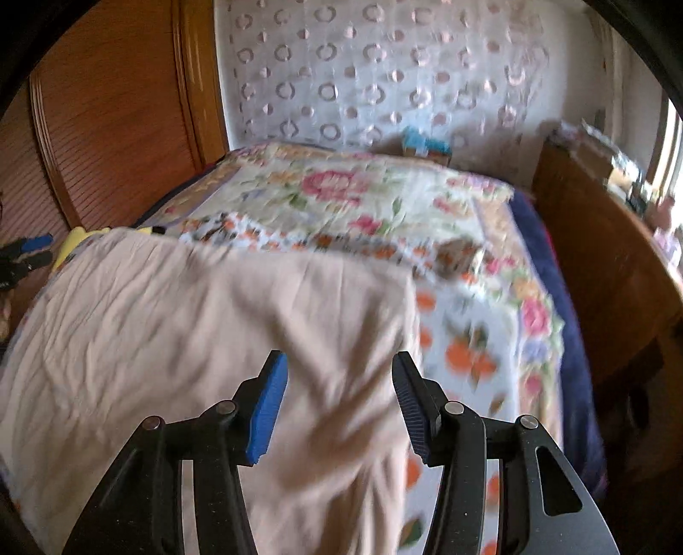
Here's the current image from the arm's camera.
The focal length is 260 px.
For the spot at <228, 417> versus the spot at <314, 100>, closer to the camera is the spot at <228, 417>.
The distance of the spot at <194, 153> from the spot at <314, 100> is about 0.983 m.
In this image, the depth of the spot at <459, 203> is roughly 0.870 m.
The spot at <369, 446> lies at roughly 0.149 m from the camera.
